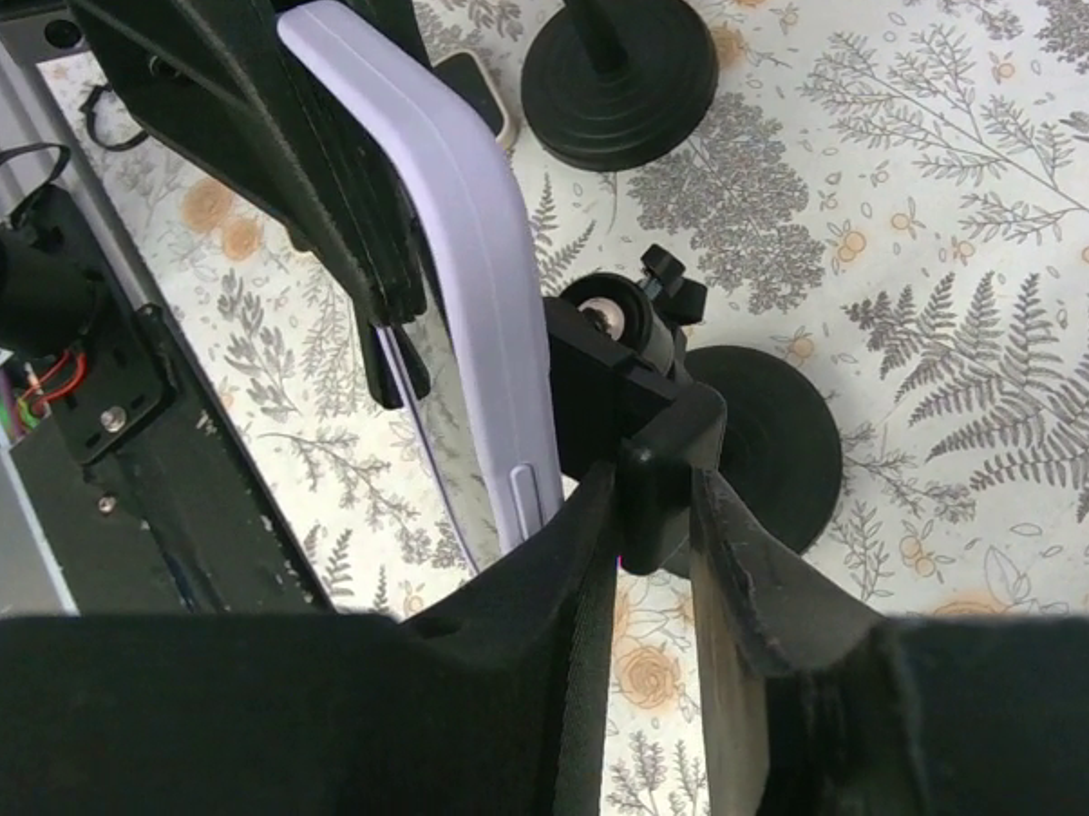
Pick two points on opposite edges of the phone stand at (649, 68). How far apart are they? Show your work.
True size ≈ 11.0 cm
Opposite edges: (529, 51), (717, 78)
Size in pixels = √((717 - 529)² + (78 - 51)²) = 190 px
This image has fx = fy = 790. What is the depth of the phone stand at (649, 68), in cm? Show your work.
Distance from the camera = focal length · true size / size in pixels = 790 · 11.0 / 190 = 45.7 cm
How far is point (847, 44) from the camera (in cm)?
41.7
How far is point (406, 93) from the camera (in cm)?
9.8
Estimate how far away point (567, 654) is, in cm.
8.6
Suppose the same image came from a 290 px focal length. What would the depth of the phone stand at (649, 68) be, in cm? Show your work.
Distance from the camera = focal length · true size / size in pixels = 290 · 11.0 / 190 = 16.8 cm
